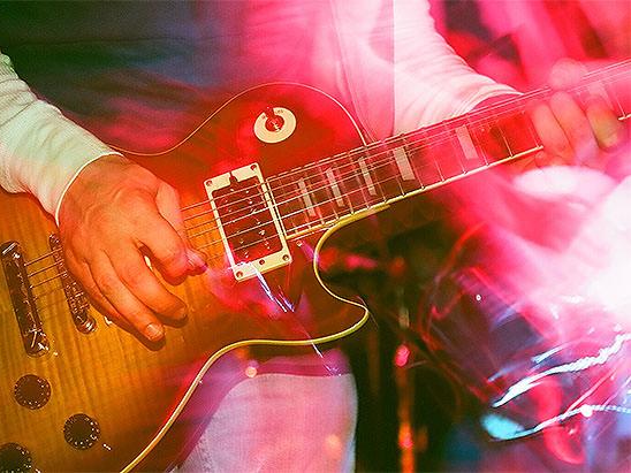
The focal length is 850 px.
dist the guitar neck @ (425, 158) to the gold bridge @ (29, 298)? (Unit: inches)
I get 15.0 inches.
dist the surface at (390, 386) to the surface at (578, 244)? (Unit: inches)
I get 10.0 inches.
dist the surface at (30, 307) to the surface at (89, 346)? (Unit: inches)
I get 2.4 inches.
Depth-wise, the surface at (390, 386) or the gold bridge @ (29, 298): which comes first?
The gold bridge @ (29, 298), by the look of it.
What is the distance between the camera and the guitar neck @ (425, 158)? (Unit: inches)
31.2 inches.
